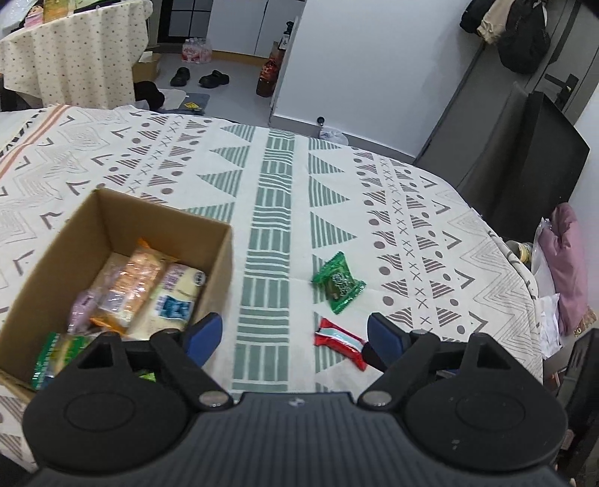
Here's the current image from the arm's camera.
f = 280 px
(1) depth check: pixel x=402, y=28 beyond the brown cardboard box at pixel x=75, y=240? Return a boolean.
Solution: True
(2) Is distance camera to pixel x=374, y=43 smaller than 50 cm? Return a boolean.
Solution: False
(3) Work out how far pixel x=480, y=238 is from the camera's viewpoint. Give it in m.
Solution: About 0.458 m
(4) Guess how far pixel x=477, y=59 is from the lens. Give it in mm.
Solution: About 981 mm
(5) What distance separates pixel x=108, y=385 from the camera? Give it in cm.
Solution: About 5.5 cm
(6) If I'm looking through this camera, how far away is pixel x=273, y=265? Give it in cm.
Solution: About 34.3 cm
